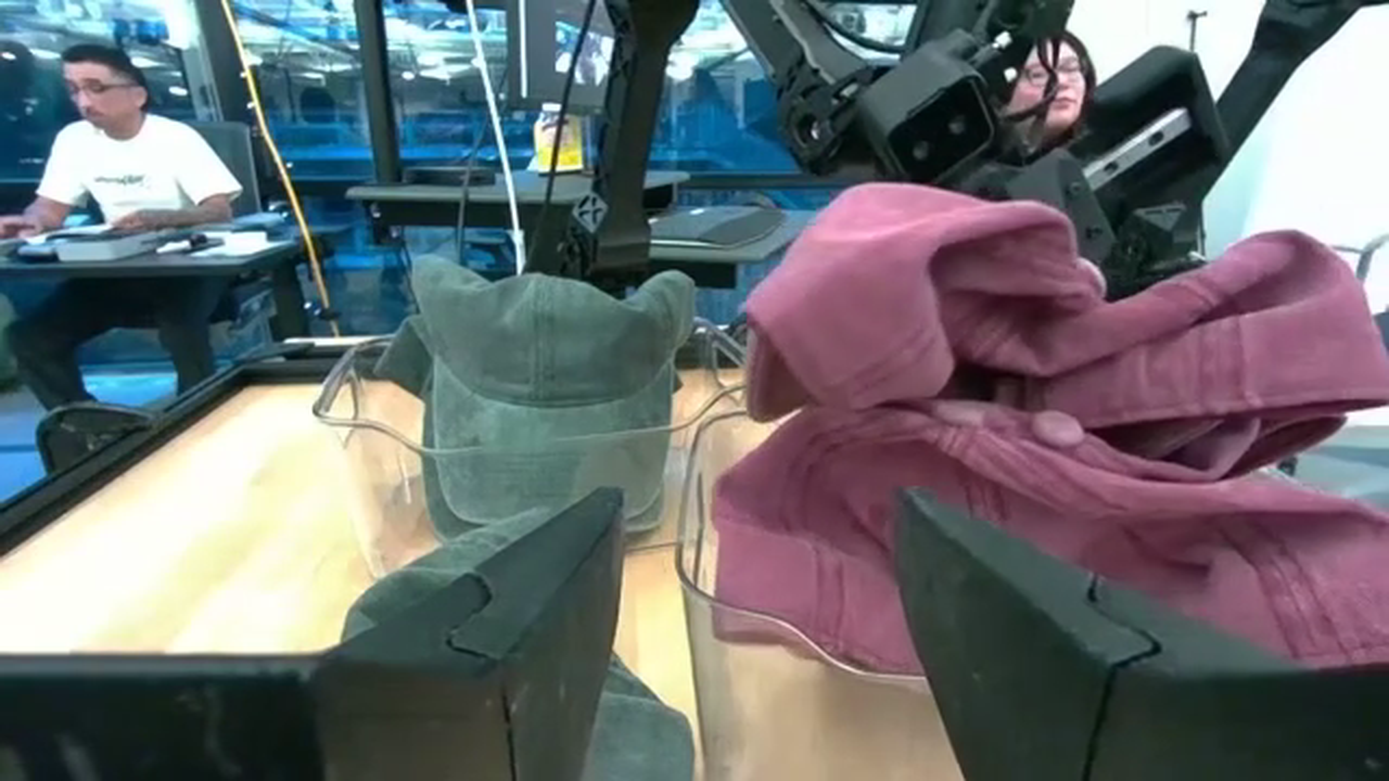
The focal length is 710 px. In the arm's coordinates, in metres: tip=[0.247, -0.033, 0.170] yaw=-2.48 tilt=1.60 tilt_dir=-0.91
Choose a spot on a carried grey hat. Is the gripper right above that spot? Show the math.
Carried grey hat: pixel (543, 387)
Spot straight below the gripper: below the picture
Error right in the picture ≈ -0.105 m
Error up in the picture ≈ 0.313 m
Picture right, in the arm's axes = (cos(yaw), sin(yaw)) = (cos(-2.48), sin(-2.48)) = (-0.789, -0.614)
Picture up, in the arm's axes = (-sin(yaw), cos(yaw)) = (0.614, -0.789)
Move = error right * picture right + error up * picture up = -0.105 * (-0.789, -0.614) + 0.313 * (0.614, -0.789) = (0.275, -0.182) m
Target = tip + move = (0.247, -0.033) + (0.275, -0.182) = (0.522, -0.215) m
Distance to move = sqrt(0.275^2 + (-0.182)^2) = 0.330 m
Lined up (within 0.02 m)? 0.330 >= 0.02, so no
